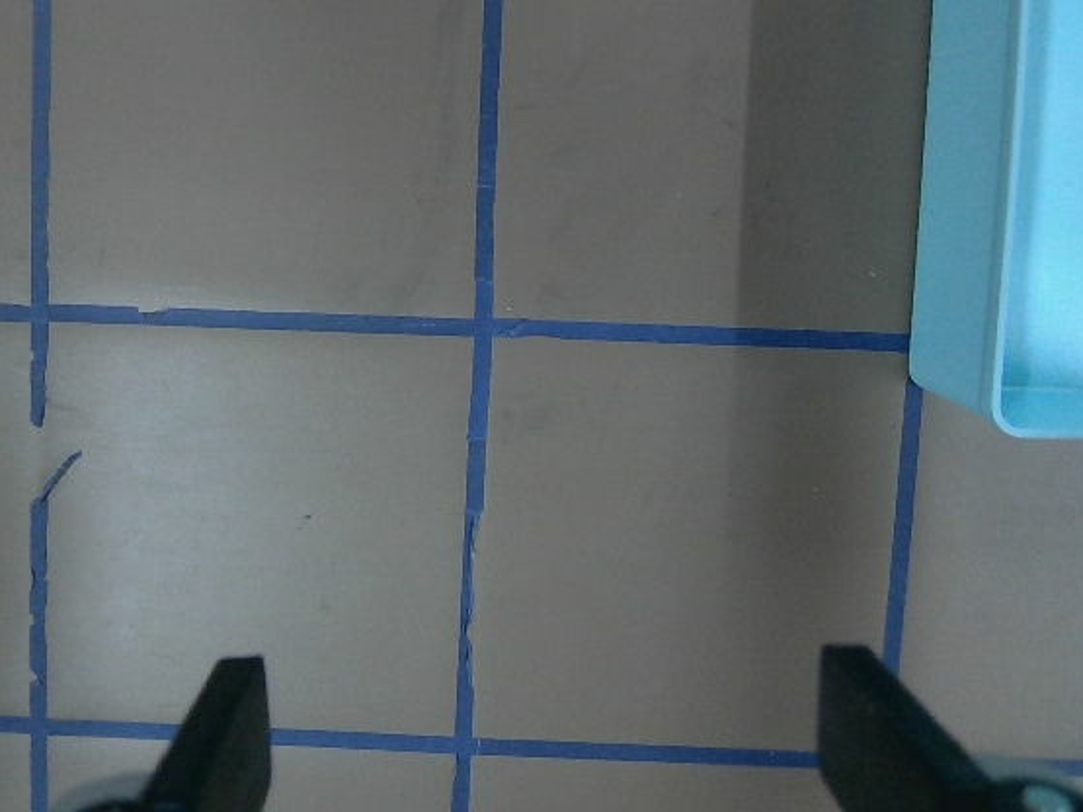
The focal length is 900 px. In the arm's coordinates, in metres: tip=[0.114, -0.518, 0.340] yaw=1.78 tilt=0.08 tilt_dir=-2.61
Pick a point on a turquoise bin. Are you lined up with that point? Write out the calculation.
Turquoise bin: pixel (1002, 295)
Spot straight below the gripper: (509, 434)
Gap right in the image ≈ 0.217 m
Gap up in the image ≈ 0.072 m
Image right, in the arm's axes = (cos(yaw), sin(yaw)) = (cos(1.78), sin(1.78)) = (-0.208, 0.978)
Image up, in the arm's axes = (-sin(yaw), cos(yaw)) = (-0.978, -0.208)
Move = gap right × image right + gap up × image up = 0.217 × (-0.208, 0.978) + 0.072 × (-0.978, -0.208) = (-0.116, 0.197) m
New position = tip + move = (0.114, -0.518) + (-0.116, 0.197) = (-0.002, -0.321) m
Length of the move = √((-0.116)² + 0.197²) = 0.229 m
Lined up (within 0.02 m)? 0.229 ≥ 0.02, so no
